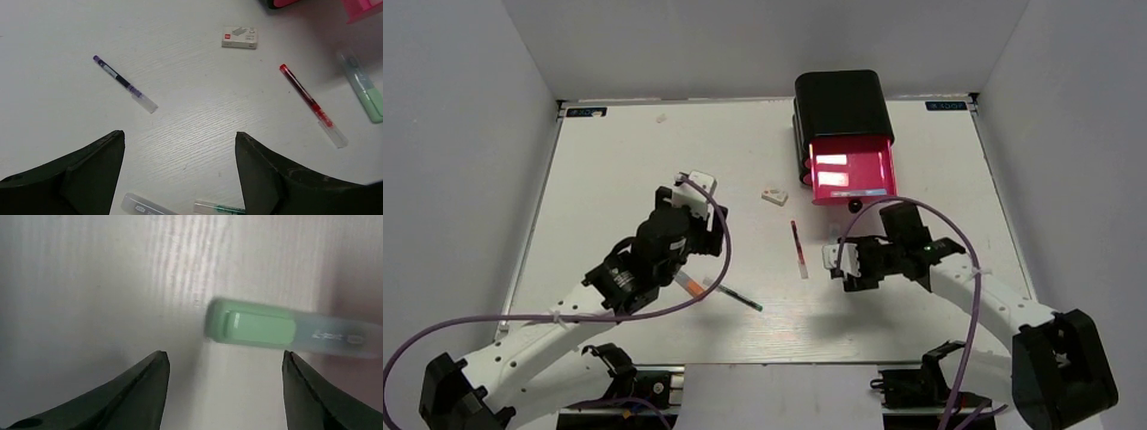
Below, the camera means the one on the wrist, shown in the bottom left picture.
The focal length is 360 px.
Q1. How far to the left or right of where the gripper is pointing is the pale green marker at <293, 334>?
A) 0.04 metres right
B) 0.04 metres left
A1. A

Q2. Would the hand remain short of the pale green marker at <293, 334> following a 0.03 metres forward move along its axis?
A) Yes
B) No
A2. A

